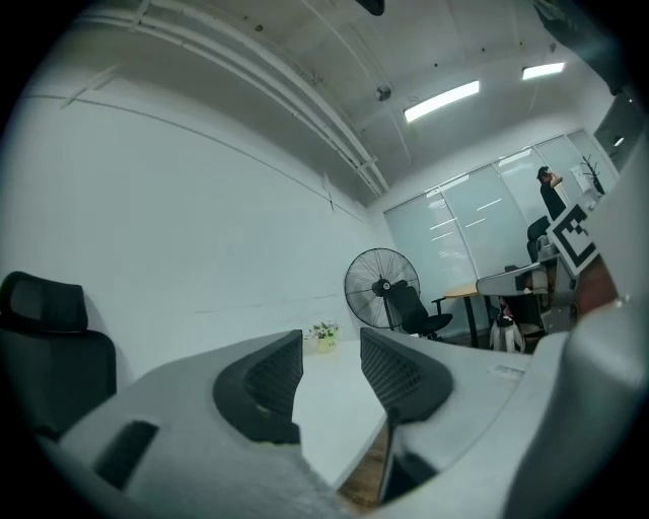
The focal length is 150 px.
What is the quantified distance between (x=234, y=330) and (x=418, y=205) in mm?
2920

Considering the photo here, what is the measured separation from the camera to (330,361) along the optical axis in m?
0.635

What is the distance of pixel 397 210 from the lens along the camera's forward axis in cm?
256.7

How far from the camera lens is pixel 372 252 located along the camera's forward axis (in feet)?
4.901

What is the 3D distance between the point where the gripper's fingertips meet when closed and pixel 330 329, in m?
0.737

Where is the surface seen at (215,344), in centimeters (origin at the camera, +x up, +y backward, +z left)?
(-35.9, -50.3, 47.0)

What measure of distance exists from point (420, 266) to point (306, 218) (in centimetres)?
197.2

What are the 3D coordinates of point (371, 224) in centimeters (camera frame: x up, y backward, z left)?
(63.4, -278.3, -81.4)

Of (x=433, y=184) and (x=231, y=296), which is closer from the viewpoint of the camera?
(x=231, y=296)

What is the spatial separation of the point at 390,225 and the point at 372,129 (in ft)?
5.919

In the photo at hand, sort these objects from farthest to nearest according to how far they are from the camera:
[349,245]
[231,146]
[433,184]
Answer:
[433,184] > [349,245] > [231,146]

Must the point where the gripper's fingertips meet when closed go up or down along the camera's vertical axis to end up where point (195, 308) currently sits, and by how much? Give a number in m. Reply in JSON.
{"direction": "down", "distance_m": 0.153}

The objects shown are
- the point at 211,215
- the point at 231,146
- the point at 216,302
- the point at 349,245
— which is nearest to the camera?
the point at 216,302

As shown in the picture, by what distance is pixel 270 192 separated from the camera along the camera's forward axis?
105.4cm

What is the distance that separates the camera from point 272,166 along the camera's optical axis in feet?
3.782

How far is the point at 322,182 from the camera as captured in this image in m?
1.859

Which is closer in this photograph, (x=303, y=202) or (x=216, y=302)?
(x=216, y=302)

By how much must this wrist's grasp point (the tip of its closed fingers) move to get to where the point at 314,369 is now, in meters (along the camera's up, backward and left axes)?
(-0.422, -0.457, 0.065)

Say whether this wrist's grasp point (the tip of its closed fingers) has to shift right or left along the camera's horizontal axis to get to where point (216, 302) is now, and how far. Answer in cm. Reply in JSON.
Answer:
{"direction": "left", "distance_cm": 49.9}

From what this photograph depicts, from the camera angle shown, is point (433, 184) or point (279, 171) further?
point (433, 184)

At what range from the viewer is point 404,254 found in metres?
2.423

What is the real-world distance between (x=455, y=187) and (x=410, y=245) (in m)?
1.291

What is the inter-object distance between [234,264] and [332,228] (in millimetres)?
1078

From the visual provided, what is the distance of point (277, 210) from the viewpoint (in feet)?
3.457

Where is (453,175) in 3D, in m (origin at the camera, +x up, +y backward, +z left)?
(1.394, -1.972, -2.118)

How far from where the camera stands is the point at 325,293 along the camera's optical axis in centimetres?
115.7

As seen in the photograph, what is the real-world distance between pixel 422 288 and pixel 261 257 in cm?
235.4
